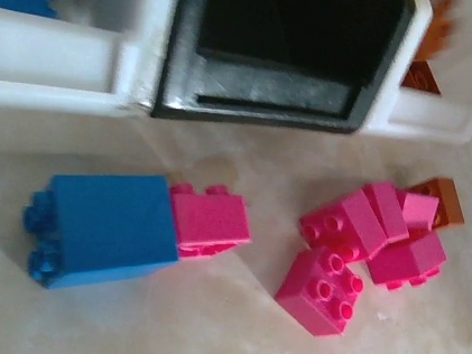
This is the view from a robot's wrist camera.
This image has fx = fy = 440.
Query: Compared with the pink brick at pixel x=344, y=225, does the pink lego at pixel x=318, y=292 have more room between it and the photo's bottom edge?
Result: no
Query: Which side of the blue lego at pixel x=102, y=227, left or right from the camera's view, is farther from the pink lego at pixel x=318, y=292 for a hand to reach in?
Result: left
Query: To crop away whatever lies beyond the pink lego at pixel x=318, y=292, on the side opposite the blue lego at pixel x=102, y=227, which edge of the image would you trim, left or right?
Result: right
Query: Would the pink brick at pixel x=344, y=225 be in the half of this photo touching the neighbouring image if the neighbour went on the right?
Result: yes
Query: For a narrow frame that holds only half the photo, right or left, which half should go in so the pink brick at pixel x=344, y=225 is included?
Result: right
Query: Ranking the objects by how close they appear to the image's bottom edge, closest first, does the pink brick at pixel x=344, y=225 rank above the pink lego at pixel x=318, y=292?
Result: no
